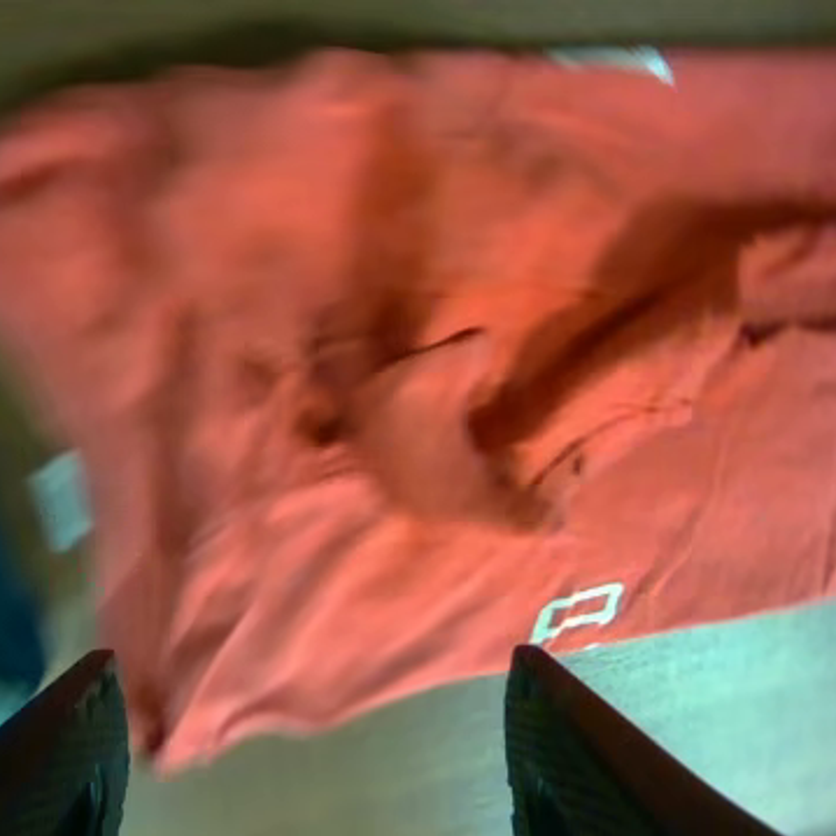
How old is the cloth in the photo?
Can't tell from the photo.
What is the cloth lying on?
A pale, flat surface.
How much left-right adjustment before the fingers are lined up with the small white tag at (59, 497)?
Left 0.093 metres.
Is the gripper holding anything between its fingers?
No, its fingers are apart with nothing gripped.
How far ahead along the tool axis is the small white tag at (59, 497) from the TCP?
About 0.158 metres.
